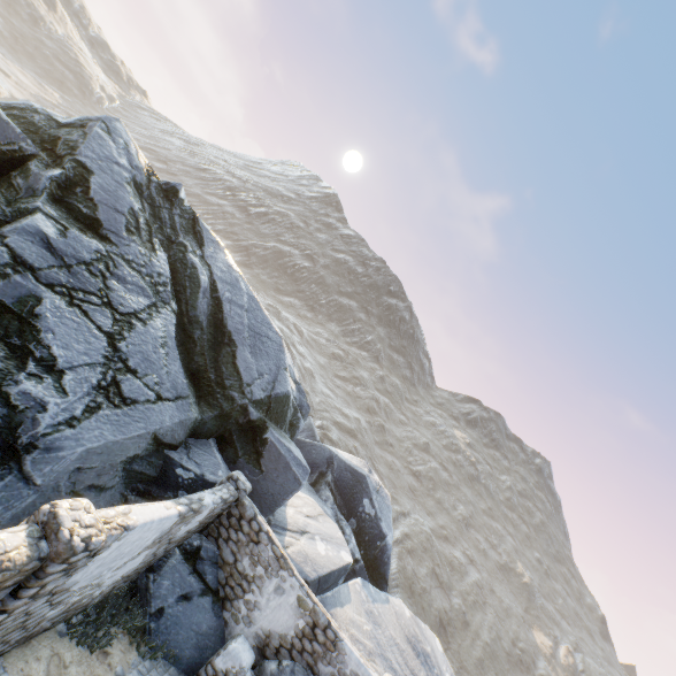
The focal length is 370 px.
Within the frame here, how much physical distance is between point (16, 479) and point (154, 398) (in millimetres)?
2991

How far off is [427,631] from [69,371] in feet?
57.7

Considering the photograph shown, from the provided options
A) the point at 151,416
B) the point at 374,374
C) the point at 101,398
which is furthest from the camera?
the point at 374,374

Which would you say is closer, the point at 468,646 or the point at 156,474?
the point at 156,474

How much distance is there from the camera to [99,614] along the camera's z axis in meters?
7.58

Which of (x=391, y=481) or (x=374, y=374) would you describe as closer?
(x=391, y=481)

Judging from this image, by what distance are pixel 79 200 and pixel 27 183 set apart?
4.10 feet

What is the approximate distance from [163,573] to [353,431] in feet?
120

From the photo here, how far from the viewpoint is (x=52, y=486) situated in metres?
7.20

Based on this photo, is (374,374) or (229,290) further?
(374,374)

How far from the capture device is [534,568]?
218 feet

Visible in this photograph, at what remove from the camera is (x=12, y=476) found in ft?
22.2

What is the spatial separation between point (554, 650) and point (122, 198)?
68.4 metres

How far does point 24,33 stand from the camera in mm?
78252

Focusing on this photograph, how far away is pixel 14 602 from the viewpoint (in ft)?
13.7

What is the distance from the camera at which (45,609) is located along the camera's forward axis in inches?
222

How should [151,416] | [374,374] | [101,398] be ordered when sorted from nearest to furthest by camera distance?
[101,398] < [151,416] < [374,374]

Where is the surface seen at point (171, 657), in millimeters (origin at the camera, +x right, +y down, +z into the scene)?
(-3768, 7221, 8325)

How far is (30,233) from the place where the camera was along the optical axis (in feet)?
28.0

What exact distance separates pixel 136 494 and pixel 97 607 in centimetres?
264

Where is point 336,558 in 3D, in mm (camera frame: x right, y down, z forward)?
(-75, 8026, 13440)

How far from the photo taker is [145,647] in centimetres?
808

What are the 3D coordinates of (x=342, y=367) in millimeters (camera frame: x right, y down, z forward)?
(648, 5125, 64398)
